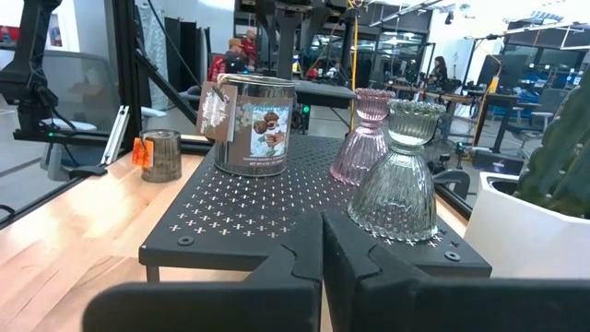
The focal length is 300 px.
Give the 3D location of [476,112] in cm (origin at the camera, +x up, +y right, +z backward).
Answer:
(76.5, 249.4, -402.4)

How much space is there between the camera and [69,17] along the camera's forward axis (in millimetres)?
3251

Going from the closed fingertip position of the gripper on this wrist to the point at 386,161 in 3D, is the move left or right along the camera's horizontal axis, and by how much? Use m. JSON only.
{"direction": "right", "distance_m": 0.059}

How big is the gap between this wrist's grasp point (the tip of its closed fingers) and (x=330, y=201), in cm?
15.6

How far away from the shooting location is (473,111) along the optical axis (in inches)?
160.19

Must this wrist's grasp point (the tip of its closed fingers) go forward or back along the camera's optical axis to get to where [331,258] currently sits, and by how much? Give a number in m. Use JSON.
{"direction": "back", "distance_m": 0.024}

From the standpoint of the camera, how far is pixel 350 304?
0.070 meters

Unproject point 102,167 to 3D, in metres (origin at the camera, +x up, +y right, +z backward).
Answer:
(0.002, -0.398, -0.623)

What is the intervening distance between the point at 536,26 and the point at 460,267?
17.157 feet

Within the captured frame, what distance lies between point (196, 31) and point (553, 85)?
5.411m

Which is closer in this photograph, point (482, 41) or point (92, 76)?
point (92, 76)

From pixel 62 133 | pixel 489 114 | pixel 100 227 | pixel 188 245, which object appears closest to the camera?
pixel 188 245

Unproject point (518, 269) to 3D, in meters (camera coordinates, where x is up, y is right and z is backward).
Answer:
(-0.103, 0.229, -0.300)

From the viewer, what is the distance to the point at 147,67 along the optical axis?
68.2 cm

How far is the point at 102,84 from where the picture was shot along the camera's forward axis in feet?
6.615

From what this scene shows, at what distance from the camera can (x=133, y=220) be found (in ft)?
1.456

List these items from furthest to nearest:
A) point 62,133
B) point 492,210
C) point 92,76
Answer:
1. point 92,76
2. point 62,133
3. point 492,210

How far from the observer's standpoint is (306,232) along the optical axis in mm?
81

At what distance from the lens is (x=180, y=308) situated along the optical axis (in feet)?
0.115

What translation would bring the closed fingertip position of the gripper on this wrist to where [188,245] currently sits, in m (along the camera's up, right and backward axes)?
(-0.028, -0.073, -0.070)

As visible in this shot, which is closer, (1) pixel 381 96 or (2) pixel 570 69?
(1) pixel 381 96

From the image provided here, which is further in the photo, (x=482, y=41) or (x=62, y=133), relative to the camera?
(x=482, y=41)

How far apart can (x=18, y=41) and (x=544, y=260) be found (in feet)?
3.350

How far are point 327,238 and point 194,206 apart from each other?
0.163 m

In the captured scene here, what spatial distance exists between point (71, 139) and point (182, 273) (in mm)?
606

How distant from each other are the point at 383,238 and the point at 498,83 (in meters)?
4.332

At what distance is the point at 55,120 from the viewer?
30.86 inches
